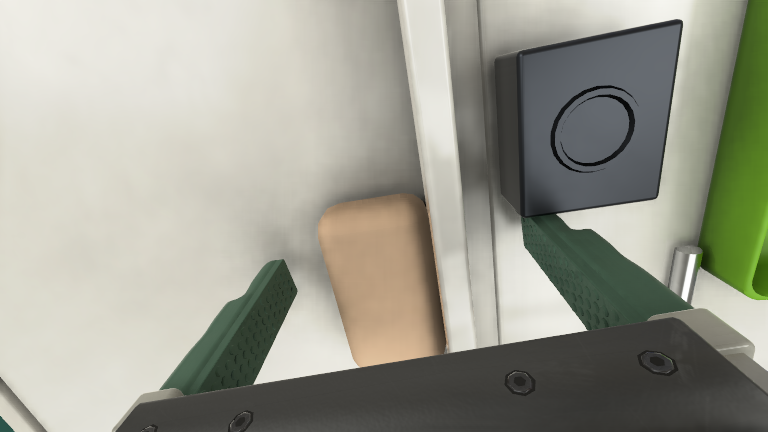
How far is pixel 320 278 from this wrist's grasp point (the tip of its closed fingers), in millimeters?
52

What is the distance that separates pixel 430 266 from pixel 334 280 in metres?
0.04

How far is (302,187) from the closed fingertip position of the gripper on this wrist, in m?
0.06

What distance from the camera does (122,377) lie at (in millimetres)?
212

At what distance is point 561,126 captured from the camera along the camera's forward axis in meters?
0.11

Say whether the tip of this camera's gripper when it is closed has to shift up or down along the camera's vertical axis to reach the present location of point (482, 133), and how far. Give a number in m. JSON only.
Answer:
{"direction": "up", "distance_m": 0.053}

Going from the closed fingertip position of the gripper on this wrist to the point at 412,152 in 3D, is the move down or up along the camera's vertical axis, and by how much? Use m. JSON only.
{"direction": "up", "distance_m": 0.046}

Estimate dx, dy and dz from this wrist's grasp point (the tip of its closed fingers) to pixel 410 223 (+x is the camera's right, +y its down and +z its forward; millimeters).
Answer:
(3, -14, -20)

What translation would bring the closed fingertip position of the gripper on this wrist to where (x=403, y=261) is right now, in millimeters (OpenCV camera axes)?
(0, 2, -15)

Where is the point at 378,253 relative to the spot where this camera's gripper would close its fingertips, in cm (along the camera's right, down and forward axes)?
(-1.0, -0.1, -1.6)

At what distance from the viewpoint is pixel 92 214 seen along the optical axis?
16.6 cm

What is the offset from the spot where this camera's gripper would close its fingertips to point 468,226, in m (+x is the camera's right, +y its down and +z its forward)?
(0.034, -0.012, 0.008)

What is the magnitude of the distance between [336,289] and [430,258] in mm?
45

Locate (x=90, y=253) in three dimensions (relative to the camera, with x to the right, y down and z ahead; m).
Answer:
(-0.160, 0.020, 0.176)

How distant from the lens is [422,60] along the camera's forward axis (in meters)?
0.09

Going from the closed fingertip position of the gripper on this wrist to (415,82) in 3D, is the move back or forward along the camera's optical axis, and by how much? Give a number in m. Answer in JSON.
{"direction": "back", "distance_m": 0.055}

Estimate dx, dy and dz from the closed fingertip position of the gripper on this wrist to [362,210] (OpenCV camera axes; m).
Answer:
(-0.017, -0.019, -0.016)

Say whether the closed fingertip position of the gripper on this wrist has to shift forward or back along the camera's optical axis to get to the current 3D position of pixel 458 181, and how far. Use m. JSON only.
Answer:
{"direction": "back", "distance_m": 0.044}

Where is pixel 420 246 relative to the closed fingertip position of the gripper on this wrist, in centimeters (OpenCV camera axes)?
(0.7, -0.4, -1.7)

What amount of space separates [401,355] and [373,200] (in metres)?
0.08
